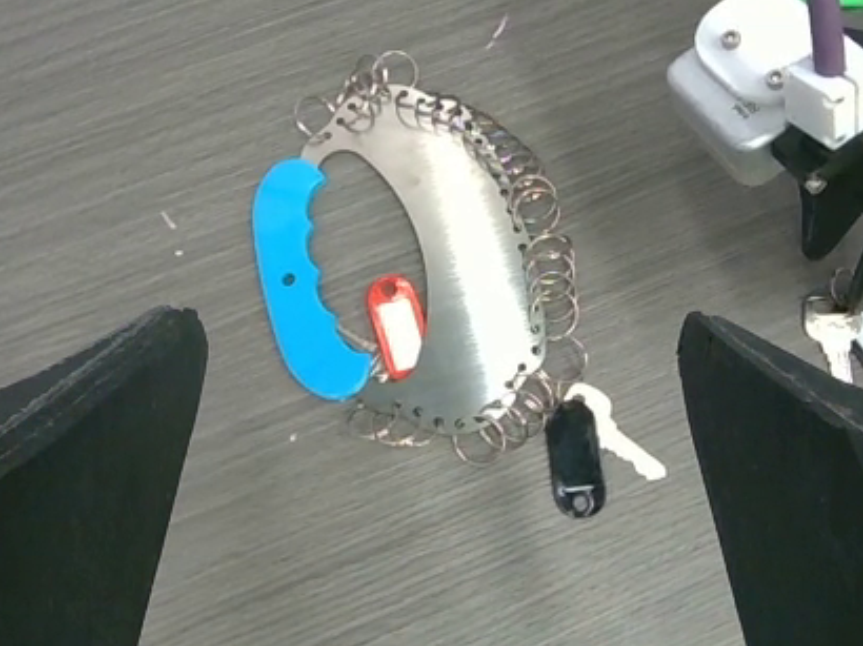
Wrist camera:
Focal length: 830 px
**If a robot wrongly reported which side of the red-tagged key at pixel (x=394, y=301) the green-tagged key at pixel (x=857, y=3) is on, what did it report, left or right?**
left

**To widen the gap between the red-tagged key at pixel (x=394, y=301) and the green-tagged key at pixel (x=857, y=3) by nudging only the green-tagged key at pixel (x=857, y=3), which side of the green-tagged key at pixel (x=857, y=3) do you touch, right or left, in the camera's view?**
left

